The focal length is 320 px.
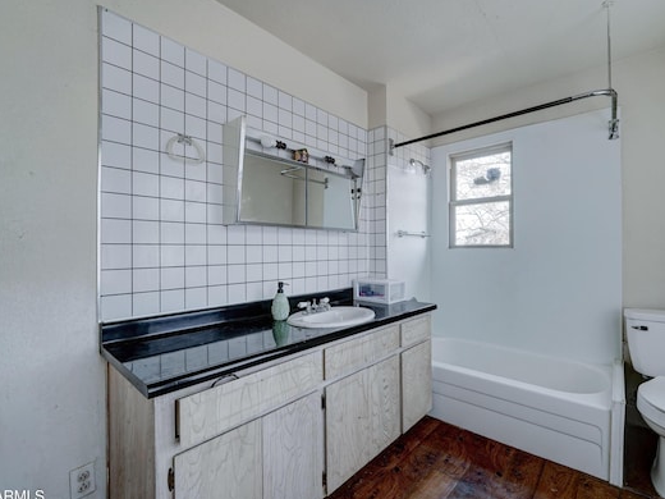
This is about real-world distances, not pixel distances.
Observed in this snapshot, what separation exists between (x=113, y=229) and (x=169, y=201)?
24cm

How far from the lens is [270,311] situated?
1.85m

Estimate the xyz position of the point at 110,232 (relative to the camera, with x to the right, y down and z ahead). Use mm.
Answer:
(-874, -70, 1369)

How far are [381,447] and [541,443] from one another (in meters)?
0.89

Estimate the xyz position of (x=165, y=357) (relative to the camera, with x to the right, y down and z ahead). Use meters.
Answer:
(-0.57, 0.38, 1.18)

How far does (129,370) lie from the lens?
1046mm

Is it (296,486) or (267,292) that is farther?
(267,292)

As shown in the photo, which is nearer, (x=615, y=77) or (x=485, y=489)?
(x=485, y=489)

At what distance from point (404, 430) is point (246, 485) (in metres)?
1.04

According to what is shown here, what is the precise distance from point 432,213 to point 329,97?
134cm

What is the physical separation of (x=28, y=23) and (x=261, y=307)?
4.71ft

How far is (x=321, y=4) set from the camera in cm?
164

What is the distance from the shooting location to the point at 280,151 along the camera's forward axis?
6.14 ft

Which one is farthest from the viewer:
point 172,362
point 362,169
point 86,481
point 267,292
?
point 362,169

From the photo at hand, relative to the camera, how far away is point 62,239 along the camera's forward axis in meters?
1.28

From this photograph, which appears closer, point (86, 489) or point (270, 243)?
point (86, 489)

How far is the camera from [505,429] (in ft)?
5.88

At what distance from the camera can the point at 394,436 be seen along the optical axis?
1.77m

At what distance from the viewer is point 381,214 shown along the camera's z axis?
2.43 m

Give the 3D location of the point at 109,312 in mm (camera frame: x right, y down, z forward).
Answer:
(-877, 252, 1369)

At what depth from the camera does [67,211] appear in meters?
1.29

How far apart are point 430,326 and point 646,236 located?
1492mm

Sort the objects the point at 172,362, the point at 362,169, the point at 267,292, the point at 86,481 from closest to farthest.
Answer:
the point at 172,362
the point at 86,481
the point at 267,292
the point at 362,169
